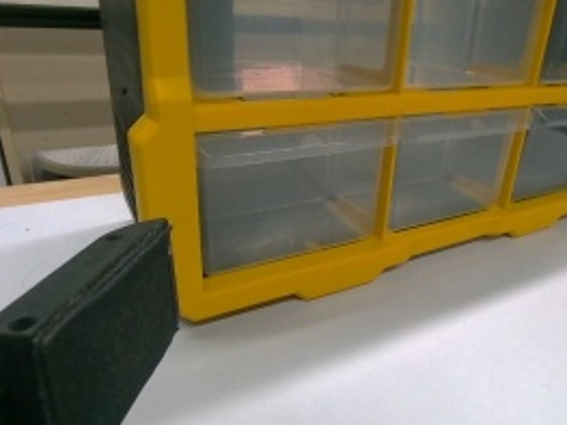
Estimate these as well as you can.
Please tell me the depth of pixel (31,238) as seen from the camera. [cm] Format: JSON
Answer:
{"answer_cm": 34.9}
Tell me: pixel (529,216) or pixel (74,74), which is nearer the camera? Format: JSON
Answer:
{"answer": "pixel (529,216)"}
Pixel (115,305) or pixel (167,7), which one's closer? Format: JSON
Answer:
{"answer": "pixel (115,305)"}
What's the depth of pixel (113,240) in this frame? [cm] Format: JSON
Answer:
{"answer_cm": 9.0}
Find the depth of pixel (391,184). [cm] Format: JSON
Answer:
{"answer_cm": 28.7}
